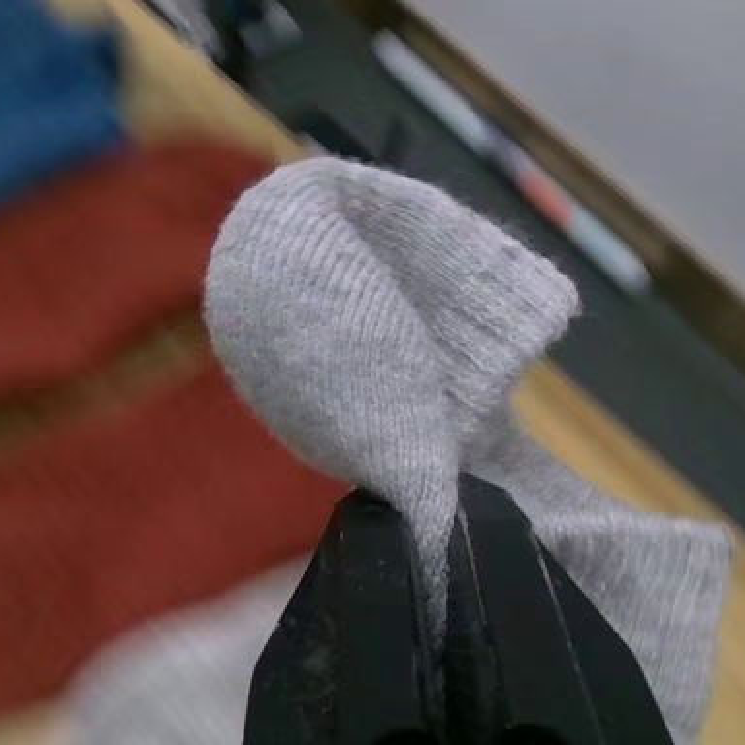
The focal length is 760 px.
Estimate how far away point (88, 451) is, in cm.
24.2
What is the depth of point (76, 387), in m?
0.256
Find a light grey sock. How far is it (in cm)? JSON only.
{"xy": [377, 317], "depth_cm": 8.4}
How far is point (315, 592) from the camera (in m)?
0.075
